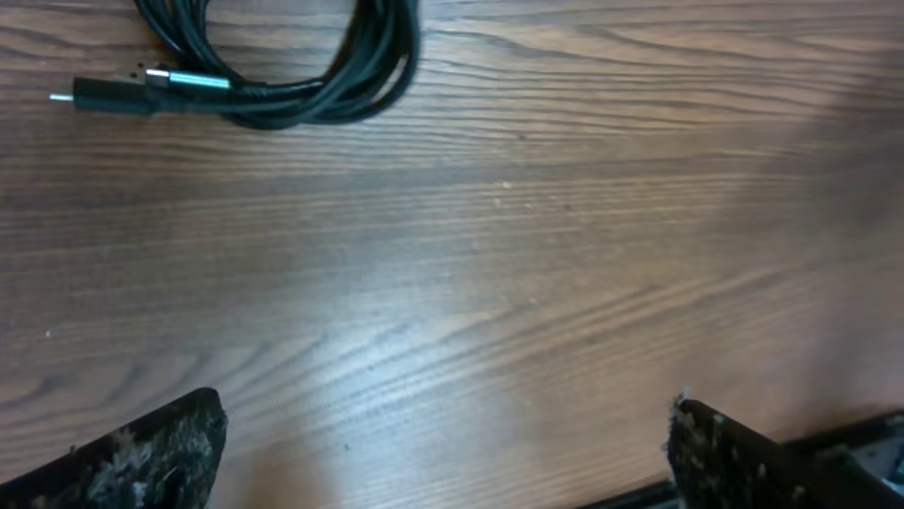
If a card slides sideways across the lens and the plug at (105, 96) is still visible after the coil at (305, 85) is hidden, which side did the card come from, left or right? Right
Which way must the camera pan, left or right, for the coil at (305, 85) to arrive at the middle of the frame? Left
